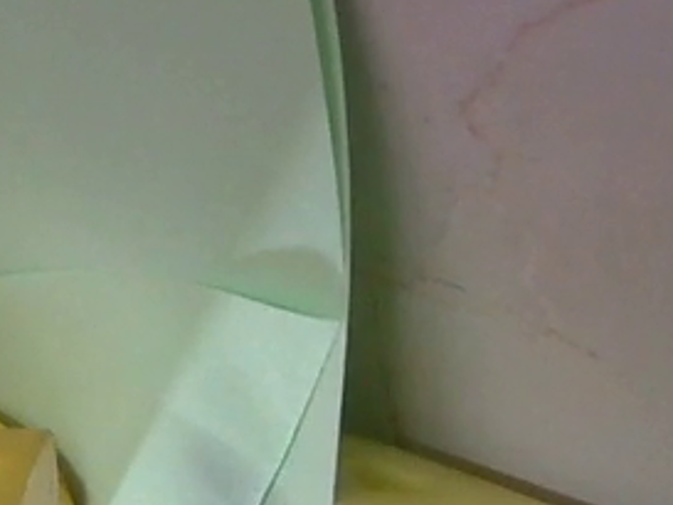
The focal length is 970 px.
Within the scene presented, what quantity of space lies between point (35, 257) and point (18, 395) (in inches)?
0.94

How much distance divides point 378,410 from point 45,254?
1.98 inches

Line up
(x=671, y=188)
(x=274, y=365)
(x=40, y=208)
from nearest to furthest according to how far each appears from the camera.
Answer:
(x=671, y=188) < (x=274, y=365) < (x=40, y=208)

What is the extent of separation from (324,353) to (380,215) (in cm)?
1.6

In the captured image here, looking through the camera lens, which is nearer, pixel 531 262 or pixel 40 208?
pixel 531 262

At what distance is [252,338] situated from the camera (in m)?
0.10

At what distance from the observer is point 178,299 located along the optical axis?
0.10 m

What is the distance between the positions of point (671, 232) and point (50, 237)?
2.98 inches

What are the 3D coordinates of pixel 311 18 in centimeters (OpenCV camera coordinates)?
(-0.2, -2.0, 8.0)

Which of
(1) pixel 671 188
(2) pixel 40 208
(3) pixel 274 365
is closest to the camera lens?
(1) pixel 671 188

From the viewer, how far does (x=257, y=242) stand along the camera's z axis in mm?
94

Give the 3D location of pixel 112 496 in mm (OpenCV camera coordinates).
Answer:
(-29, 32, 128)

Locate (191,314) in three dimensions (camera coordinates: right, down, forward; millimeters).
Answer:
(-16, 7, 104)

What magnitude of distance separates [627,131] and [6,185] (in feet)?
0.27

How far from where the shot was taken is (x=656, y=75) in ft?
0.21

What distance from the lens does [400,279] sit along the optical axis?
86 millimetres

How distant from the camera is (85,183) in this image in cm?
11.0

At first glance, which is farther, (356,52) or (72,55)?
(72,55)

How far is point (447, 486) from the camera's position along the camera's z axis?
83 mm

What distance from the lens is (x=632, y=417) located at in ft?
0.26

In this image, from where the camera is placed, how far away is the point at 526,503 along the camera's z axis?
0.266 feet
